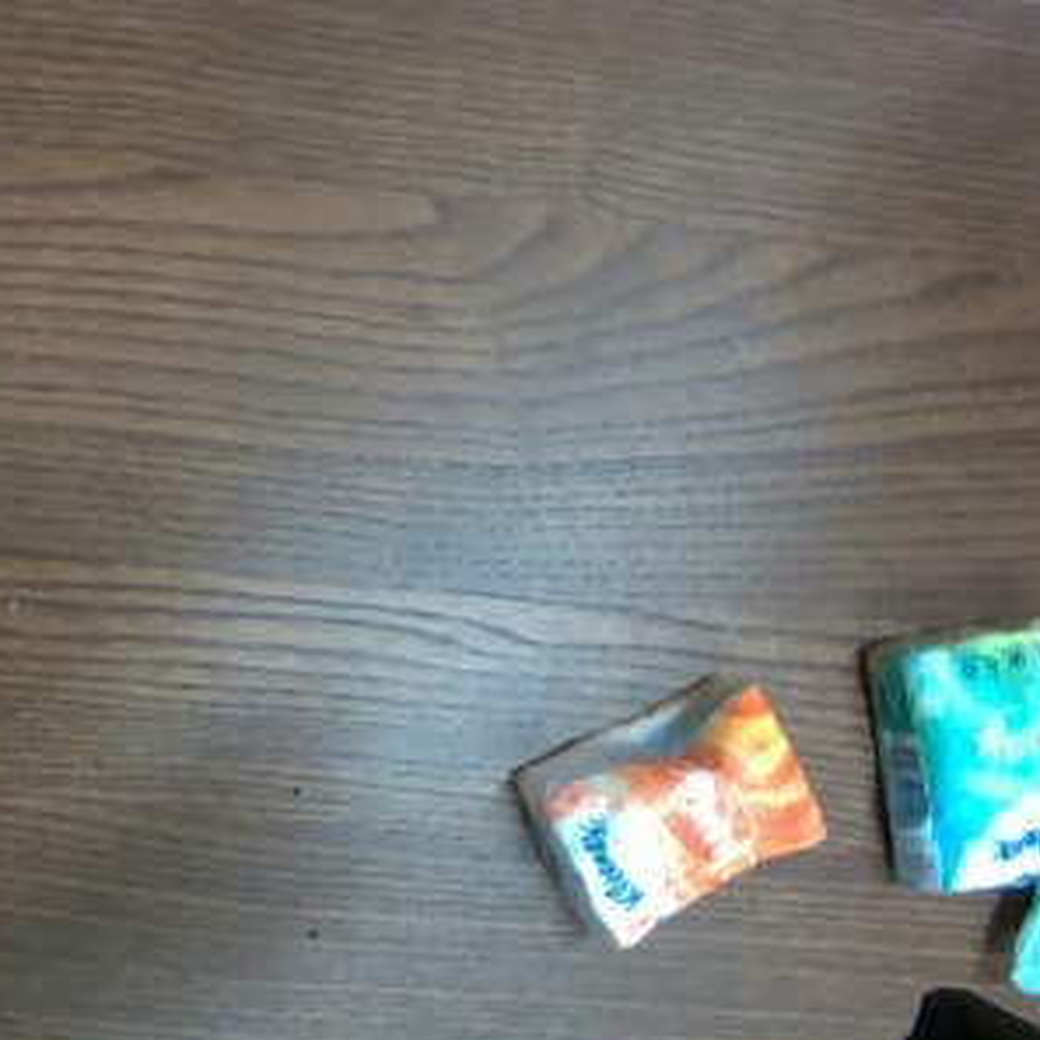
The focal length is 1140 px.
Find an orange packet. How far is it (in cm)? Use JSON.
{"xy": [674, 814], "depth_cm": 31.6}
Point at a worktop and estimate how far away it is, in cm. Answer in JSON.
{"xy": [278, 351], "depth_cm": 34.4}
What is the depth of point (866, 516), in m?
0.361
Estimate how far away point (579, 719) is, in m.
0.349
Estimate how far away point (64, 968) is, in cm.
33.1
